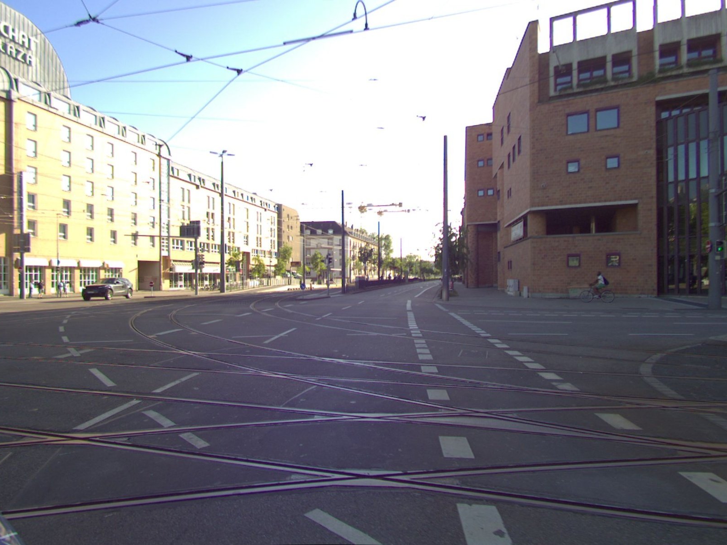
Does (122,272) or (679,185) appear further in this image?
(122,272)

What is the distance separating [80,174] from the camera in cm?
5228

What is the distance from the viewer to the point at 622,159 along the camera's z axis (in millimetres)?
32347

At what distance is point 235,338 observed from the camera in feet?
37.5

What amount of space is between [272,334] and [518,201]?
30.2 metres

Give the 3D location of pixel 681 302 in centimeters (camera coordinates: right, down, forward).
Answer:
(1901, 176, 2872)

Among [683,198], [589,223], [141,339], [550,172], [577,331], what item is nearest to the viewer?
[141,339]

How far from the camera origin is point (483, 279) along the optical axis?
6564cm

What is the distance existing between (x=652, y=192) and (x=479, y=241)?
111 ft

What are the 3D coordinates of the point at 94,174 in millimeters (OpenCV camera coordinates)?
(-33715, -11955, 54400)

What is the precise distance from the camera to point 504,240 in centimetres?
4927

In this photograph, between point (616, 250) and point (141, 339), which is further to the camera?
point (616, 250)

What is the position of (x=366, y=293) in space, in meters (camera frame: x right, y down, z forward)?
(0.28, 2.56, 57.66)

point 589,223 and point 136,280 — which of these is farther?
point 136,280

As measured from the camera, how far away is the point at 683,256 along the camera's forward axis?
101ft

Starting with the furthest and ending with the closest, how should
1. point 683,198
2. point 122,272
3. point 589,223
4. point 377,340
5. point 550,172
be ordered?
point 122,272, point 589,223, point 550,172, point 683,198, point 377,340

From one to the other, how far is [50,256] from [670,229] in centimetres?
5735

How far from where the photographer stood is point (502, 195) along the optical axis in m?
45.3

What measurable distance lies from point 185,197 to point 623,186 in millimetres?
63400

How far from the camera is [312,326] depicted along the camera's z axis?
48.9ft

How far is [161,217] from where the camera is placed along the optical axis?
222 ft

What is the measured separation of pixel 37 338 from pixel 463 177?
56.7 metres

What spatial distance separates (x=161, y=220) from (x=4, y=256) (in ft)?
84.8
